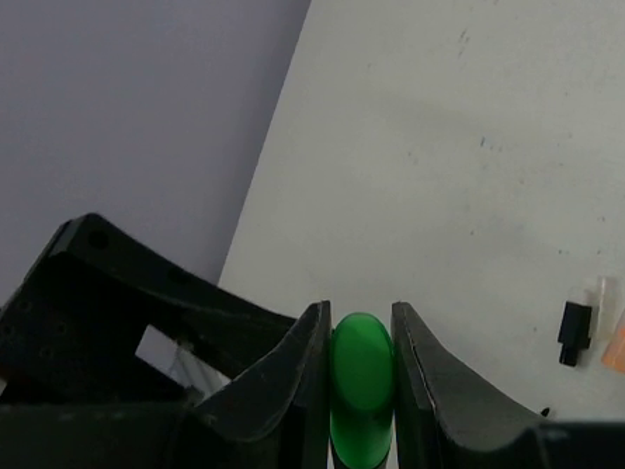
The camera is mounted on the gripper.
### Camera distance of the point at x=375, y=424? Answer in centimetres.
About 12.5 centimetres

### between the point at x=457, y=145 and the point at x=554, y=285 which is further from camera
The point at x=457, y=145

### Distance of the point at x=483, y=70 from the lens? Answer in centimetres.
About 38.3 centimetres

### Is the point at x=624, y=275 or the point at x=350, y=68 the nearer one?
The point at x=624, y=275

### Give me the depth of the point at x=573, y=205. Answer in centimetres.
About 30.1 centimetres

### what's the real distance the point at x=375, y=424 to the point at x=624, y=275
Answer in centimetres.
About 20.5 centimetres

